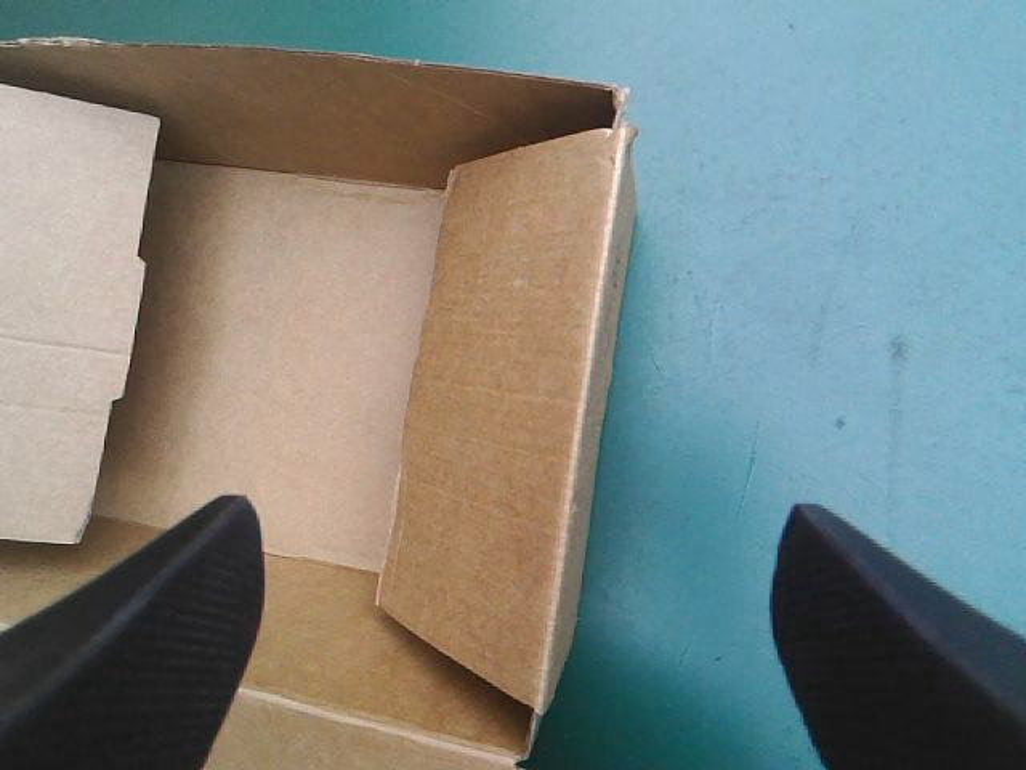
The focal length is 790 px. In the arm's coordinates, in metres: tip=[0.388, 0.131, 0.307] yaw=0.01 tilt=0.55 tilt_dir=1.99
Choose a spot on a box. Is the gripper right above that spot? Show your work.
Box: at (387, 244)
Where the gripper would land: (635, 494)
Gap right in the picture ≈ -0.114 m
Gap up in the picture ≈ 0.112 m
Picture right, in the arm's axes = (cos(yaw), sin(yaw)) = (cos(0.01), sin(0.01)) = (1.000, 0.010)
Picture up, in the arm's axes = (-sin(yaw), cos(yaw)) = (-0.010, 1.000)
Move = gap right × picture right + gap up × picture up = -0.114 × (1.000, 0.010) + 0.112 × (-0.010, 1.000) = (-0.115, 0.111) m
Target = tip + move = (0.388, 0.131) + (-0.115, 0.111) = (0.273, 0.242) m
Length of the move = √((-0.115)² + 0.111²) = 0.160 m
Lined up (within 0.02 m)? 0.160 ≥ 0.02, so no
